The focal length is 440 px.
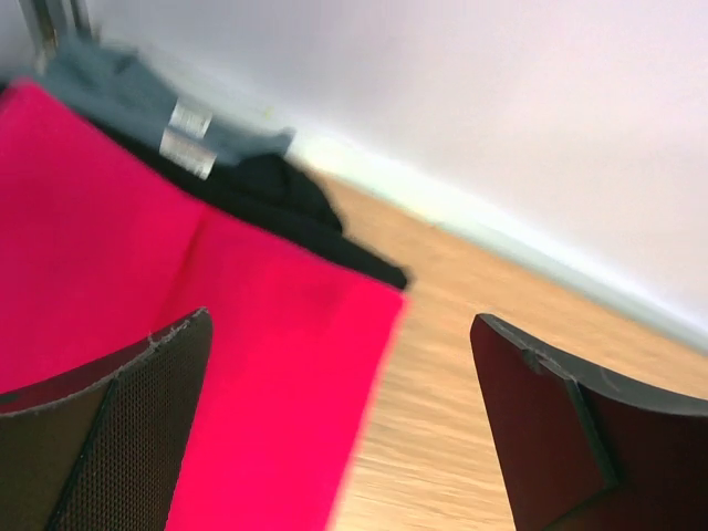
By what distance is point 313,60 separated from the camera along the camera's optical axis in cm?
30.0

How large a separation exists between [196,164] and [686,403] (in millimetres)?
252

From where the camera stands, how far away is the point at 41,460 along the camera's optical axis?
0.214ft

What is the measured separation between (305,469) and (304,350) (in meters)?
0.065

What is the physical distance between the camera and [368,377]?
252 mm

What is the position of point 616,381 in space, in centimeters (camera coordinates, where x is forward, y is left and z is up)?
(8.6, -5.2, -2.3)

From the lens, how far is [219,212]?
9.92 inches

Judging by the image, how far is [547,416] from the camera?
0.313 ft

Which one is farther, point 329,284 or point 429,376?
point 429,376

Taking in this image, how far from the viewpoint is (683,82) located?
244mm

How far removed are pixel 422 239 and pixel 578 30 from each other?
201 mm

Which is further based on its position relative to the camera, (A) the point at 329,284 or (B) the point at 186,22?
(B) the point at 186,22

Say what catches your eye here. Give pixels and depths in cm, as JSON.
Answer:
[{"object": "red t-shirt", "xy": [167, 299], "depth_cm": 23.2}, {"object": "black t-shirt", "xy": [277, 198], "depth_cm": 28.4}]

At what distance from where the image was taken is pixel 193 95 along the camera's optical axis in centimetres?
34.4

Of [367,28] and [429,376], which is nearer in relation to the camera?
[367,28]

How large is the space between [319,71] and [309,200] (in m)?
0.094

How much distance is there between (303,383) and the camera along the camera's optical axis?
0.246 meters

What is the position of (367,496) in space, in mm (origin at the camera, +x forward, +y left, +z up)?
(323, -10, -171)
